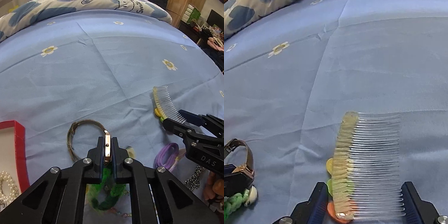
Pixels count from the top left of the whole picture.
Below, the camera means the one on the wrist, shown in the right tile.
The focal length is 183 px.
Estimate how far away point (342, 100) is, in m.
0.177
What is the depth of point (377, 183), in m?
0.126
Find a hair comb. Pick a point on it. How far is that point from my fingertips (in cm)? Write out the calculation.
Where the fingertips would meet: pixel (364, 190), depth ≈ 12.9 cm
Hair comb: pixel (368, 164), depth ≈ 13.5 cm
Ahead = object depth - fingertip depth = 13.5 - 12.9 = 0.6 cm
Right of the fingertips ≈ 0.3 cm
Down from the fingertips ≈ -1.8 cm
Distance = √(ahead² + right² + down²) = √(0.6² + 0.3² + (-1.8)²) = 1.9 cm
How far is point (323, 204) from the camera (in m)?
0.108
